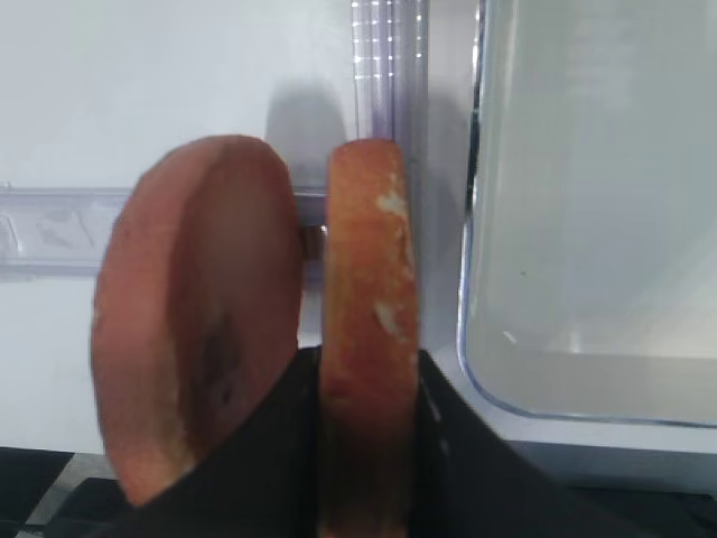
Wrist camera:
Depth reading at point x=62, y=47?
about 175 millimeters
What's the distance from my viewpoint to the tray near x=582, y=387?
about 188 millimeters
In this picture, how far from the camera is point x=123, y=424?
about 102 millimeters
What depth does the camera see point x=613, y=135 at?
about 163 millimeters
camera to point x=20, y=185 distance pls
about 198 millimeters
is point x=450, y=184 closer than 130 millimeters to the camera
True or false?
false
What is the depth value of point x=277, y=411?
about 89 millimeters
